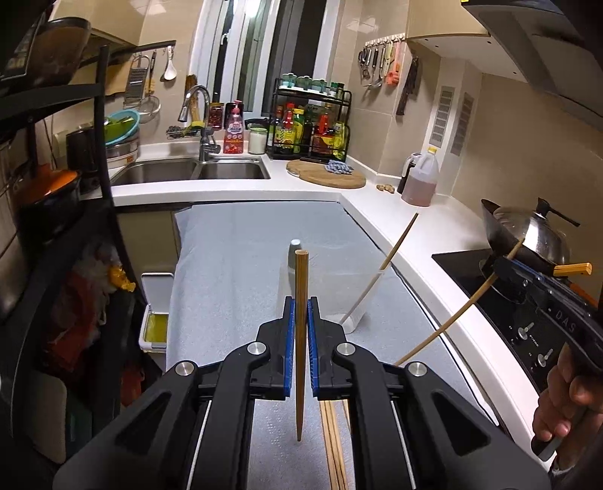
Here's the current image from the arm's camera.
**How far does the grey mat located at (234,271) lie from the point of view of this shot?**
472 millimeters

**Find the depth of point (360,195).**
838 millimeters

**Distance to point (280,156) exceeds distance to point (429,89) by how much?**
349 millimeters

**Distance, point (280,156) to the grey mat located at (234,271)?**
792 millimeters

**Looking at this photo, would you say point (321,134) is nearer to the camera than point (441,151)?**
no

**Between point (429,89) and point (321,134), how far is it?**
598 millimeters

